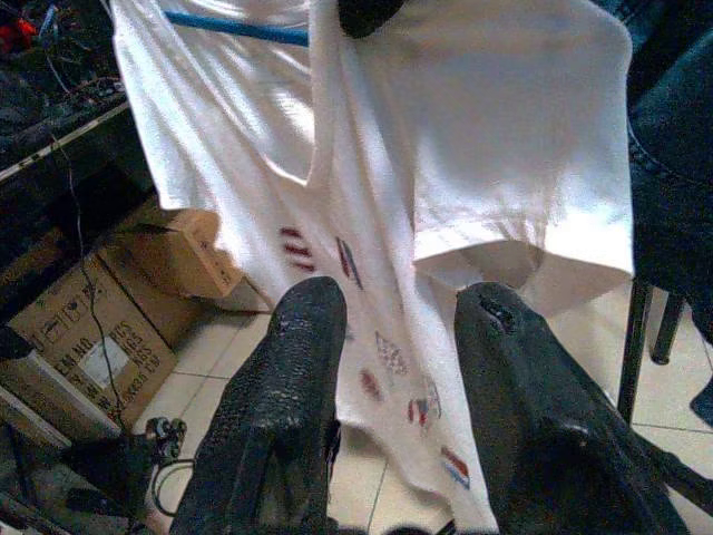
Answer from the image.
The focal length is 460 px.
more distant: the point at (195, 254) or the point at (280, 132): the point at (195, 254)
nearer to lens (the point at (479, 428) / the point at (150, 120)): the point at (479, 428)
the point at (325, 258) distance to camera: 38.2 centimeters
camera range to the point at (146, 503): 98.1 centimeters
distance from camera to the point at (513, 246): 24.8 centimeters
